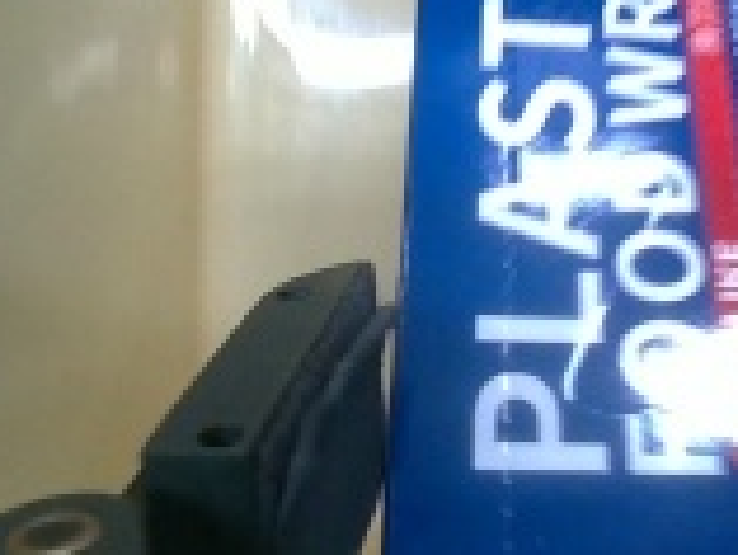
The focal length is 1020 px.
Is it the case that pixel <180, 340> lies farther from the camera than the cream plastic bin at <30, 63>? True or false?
true
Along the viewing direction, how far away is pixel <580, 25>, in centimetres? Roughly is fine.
11 cm
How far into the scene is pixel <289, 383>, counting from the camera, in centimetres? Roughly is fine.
8 cm
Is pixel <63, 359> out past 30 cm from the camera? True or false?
false
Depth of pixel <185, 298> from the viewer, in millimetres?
253 mm
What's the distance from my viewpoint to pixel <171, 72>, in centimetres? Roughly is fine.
24 cm
